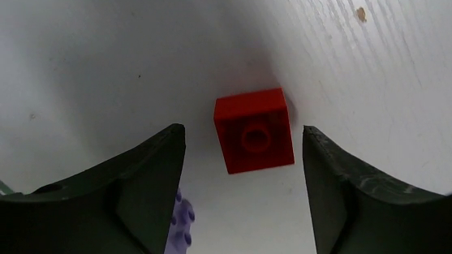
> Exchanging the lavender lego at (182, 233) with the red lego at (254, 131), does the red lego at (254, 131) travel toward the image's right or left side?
Left
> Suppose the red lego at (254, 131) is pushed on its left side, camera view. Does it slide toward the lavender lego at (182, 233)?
No
